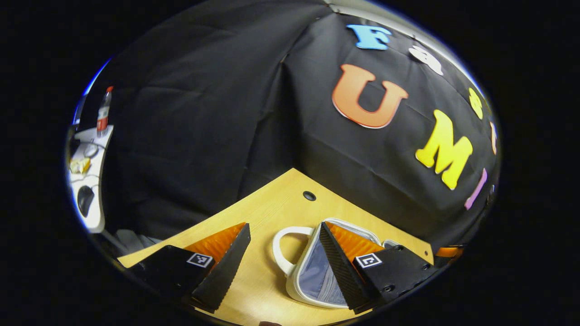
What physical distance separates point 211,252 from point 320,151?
1.907ft

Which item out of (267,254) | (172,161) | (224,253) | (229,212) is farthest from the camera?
(172,161)

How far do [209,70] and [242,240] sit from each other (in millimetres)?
599

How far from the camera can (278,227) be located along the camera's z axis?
31.0cm

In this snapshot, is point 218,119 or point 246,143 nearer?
point 218,119

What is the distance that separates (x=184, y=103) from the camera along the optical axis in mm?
378

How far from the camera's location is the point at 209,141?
512mm

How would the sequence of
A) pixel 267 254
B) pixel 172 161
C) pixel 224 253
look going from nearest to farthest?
pixel 224 253, pixel 267 254, pixel 172 161

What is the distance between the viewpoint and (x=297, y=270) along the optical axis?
17.0 cm

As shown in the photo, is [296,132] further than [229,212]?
Yes

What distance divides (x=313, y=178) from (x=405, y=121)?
0.51 m

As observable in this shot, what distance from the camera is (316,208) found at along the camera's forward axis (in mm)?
444

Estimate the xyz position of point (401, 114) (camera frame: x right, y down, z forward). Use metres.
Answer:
(0.460, -0.233, 0.420)

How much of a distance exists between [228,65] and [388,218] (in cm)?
102.2

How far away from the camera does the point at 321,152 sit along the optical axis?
1.989ft

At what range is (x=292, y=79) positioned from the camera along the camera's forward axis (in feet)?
1.75

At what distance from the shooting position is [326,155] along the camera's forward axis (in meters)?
0.60

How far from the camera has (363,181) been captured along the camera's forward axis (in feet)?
1.80

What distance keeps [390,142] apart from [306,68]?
513 millimetres

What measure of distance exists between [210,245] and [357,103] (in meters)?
0.64

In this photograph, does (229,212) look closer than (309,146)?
Yes

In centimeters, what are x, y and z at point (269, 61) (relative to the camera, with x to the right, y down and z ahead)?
(-8.5, -51.1, 46.9)

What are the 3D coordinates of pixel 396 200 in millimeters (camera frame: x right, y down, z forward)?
(474, 179, 491)
